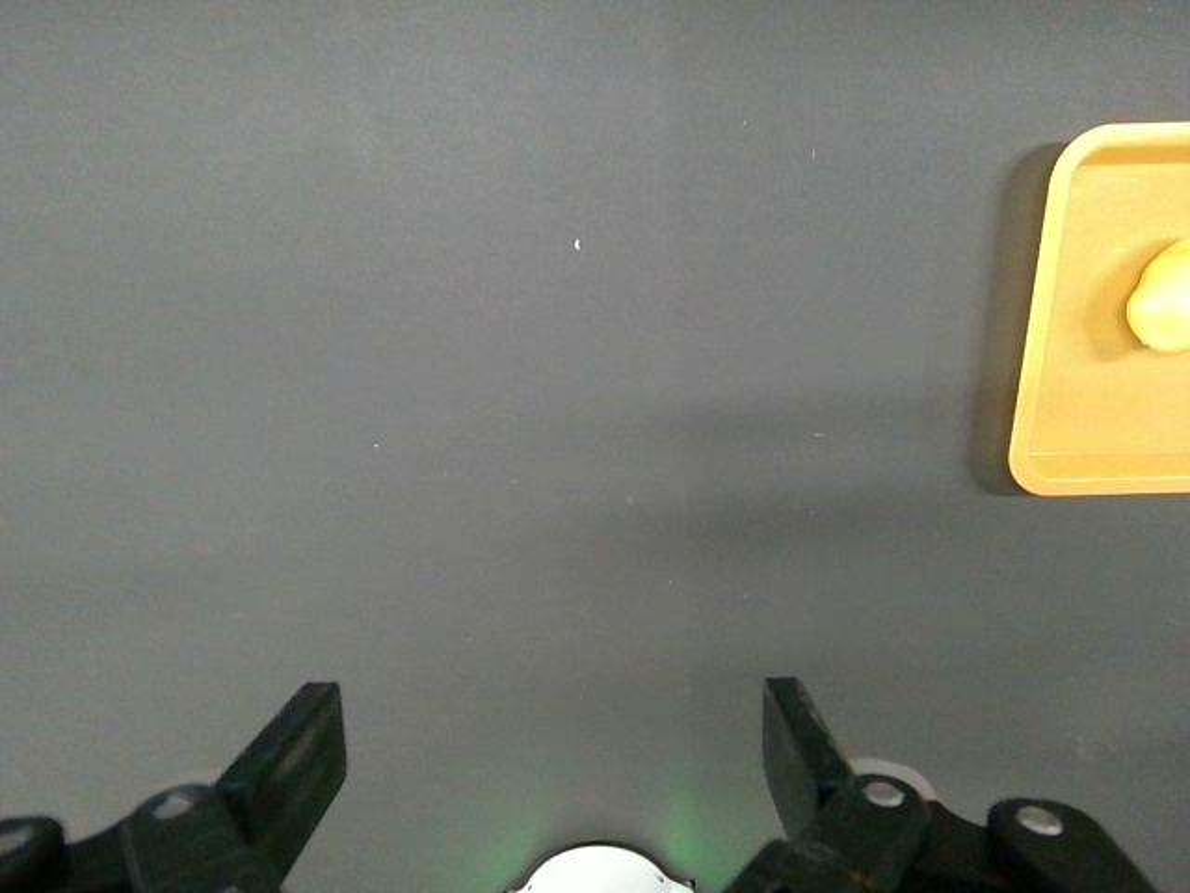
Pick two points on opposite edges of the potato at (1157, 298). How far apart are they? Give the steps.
True size ≈ 6.9 cm
Endpoints: (1157, 255), (1157, 350)
Size in the image = 350 - 255 = 95 px
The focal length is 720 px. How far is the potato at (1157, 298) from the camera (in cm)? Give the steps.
Depth = focal length · true size / size in the image = 720 · 6.9 / 95 = 52.3 cm
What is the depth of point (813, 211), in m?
0.518
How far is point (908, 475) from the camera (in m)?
0.577
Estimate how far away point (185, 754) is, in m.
0.651
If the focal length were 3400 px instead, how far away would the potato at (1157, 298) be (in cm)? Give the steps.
Depth = focal length · true size / size in the image = 3400 · 6.9 / 95 = 246.9 cm
